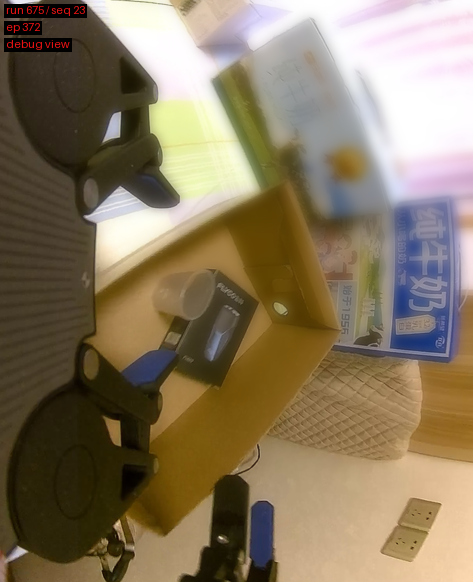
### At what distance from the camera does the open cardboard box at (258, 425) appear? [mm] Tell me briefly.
Approximately 296 mm.

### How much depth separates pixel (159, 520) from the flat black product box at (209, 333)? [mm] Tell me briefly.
by 121 mm

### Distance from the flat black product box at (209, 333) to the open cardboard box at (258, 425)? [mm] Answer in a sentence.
I get 120 mm.

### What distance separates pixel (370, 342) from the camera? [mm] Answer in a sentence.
Pixel (370, 342) sits about 385 mm away.

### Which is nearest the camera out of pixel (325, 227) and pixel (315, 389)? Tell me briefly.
Going with pixel (325, 227).

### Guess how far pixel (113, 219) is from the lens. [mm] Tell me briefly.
Close to 302 mm.

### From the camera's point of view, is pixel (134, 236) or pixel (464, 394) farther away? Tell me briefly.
pixel (464, 394)

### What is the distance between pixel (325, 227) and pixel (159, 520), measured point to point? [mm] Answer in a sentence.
The distance is about 475 mm.

